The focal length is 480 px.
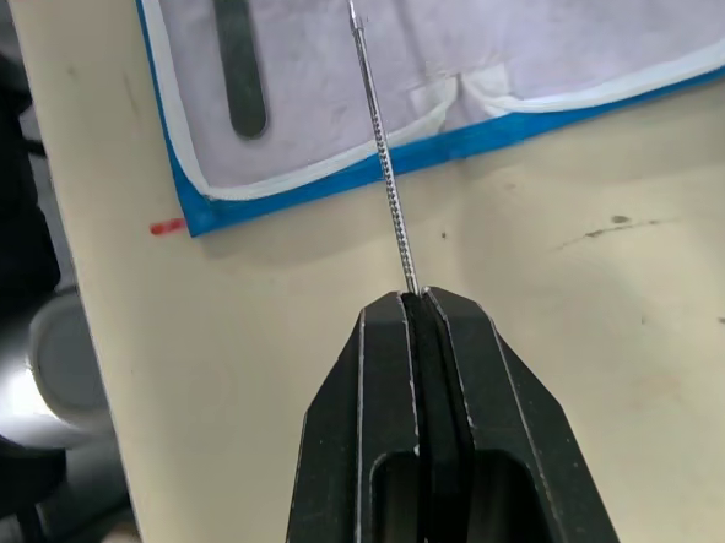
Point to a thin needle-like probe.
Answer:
(383, 153)

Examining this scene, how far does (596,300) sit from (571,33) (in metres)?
0.08

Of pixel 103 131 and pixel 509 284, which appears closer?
pixel 509 284

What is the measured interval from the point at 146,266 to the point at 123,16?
8.7cm

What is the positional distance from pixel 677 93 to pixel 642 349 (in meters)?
0.07

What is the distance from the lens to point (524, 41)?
0.14 meters

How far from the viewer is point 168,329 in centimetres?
15.4

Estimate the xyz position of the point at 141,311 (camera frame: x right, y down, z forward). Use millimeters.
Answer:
(-71, 13, 156)

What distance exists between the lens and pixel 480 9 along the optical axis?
5.61 inches

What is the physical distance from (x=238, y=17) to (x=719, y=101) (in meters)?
0.14

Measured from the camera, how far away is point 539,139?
0.14 m

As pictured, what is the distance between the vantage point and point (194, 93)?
0.16m

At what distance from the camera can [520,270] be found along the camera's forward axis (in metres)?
0.14

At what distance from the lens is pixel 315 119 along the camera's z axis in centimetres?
14.6

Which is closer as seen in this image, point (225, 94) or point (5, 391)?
point (225, 94)

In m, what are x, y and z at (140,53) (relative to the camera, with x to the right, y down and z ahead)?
(-0.075, -0.074, 0.163)

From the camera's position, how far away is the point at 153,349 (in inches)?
6.05
